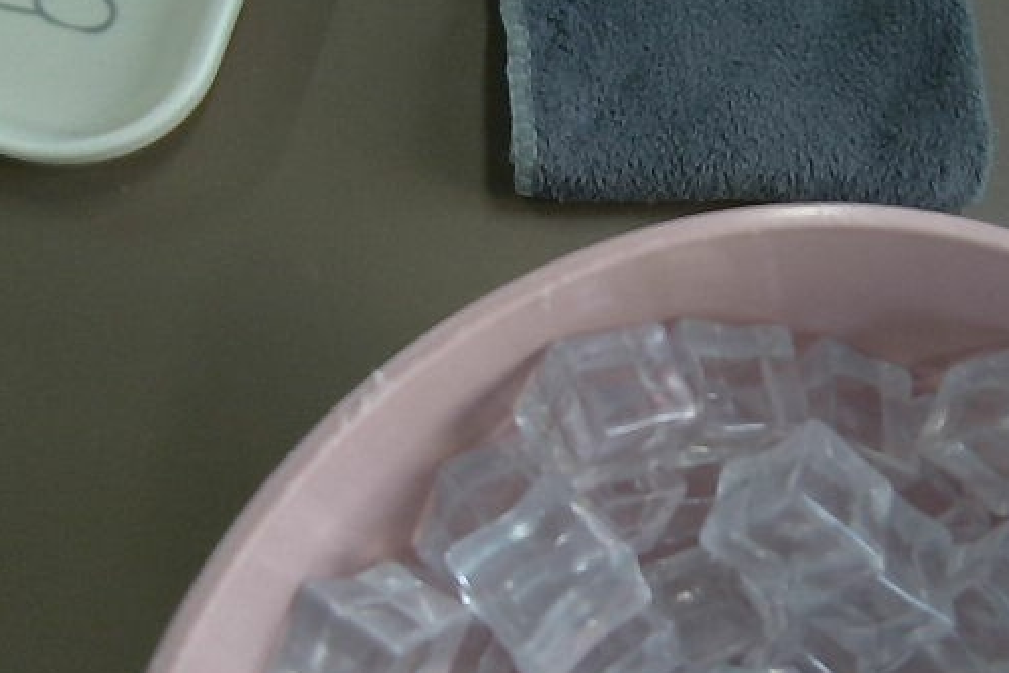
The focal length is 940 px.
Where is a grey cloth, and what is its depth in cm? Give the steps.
Position in the image: (716, 43)
Opposite edges: (507, 50), (975, 50)
Apparent span = 975 - 507 = 468 px
True span ≈ 11.9 cm
Distance from the camera = focal length · true span / apparent span = 940 · 11.9 / 468 = 23.9 cm
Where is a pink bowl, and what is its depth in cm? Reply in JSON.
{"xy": [906, 284], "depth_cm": 15.4}
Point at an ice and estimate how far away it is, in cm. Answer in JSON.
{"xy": [369, 645], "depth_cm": 15.2}
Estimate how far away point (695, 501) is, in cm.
17.1
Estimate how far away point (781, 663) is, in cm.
16.9
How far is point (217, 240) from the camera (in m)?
0.221
